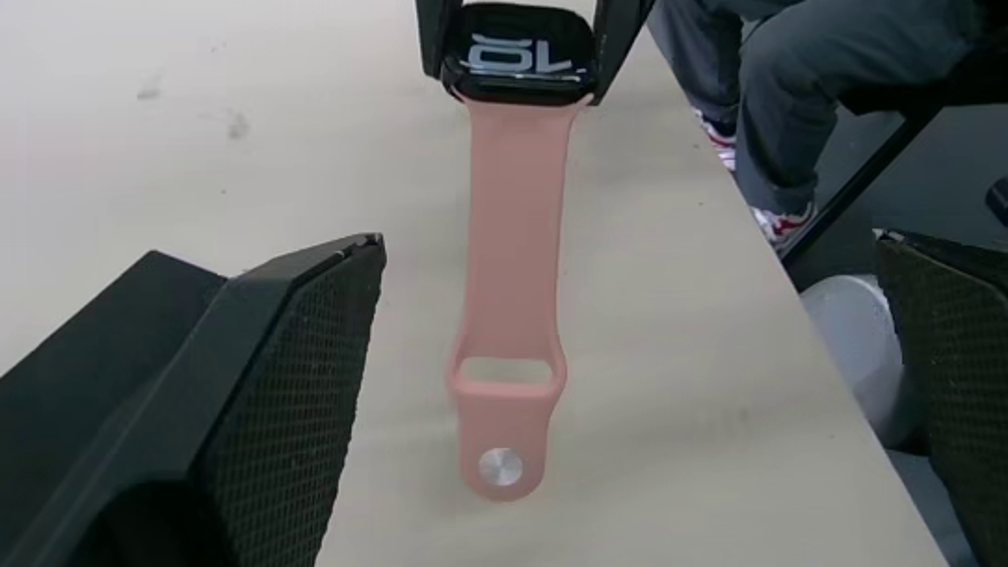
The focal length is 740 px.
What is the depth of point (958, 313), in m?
0.08
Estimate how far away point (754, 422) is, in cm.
21.6
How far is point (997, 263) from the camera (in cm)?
8.2
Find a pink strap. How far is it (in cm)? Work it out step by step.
Location: (519, 140)
Edges: (501, 499), (525, 106)
Size in the image = sqrt((525 - 501)**2 + (499 - 106)**2) = 394 px
Actual size ~ 10.1 cm
Depth = focal length * actual size / size in the image = 740 * 10.1 / 394 = 19.0 cm
